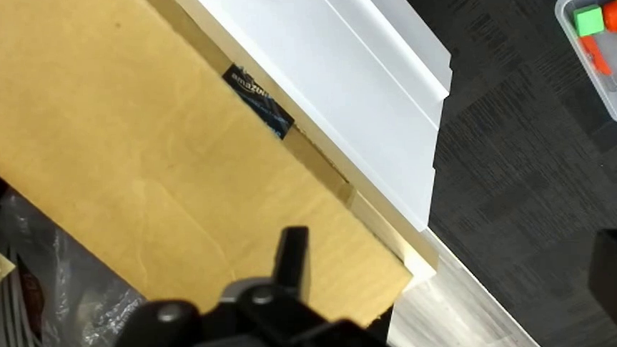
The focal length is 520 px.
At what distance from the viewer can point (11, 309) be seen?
389mm

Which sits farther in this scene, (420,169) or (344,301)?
(420,169)

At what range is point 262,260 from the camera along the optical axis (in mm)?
252

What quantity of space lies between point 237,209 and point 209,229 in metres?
0.018

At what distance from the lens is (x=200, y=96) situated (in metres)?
0.228

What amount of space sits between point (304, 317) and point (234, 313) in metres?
0.017

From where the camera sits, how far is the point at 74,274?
0.339 m

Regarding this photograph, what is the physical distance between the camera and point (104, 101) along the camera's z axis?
23.5 centimetres

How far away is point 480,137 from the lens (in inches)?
55.84

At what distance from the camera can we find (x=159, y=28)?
0.220 metres

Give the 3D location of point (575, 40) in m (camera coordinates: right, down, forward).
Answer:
(0.581, -0.289, 1.106)

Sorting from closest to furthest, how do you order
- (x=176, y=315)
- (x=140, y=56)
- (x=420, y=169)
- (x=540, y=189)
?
(x=176, y=315) → (x=140, y=56) → (x=420, y=169) → (x=540, y=189)

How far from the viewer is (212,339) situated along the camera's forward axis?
110mm

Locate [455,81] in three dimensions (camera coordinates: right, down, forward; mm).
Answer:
(388, -244, 1367)

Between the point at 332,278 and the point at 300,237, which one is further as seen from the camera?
the point at 332,278

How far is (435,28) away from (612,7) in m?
0.404

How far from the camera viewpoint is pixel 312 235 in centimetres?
24.3

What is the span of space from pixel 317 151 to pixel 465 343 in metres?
1.555

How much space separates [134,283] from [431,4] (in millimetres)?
1200

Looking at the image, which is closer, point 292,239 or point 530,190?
point 292,239

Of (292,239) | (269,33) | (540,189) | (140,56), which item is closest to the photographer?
(292,239)

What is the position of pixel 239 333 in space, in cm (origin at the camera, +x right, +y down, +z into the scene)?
(-1.4, 3.4, 11.1)

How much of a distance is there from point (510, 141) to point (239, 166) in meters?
1.303
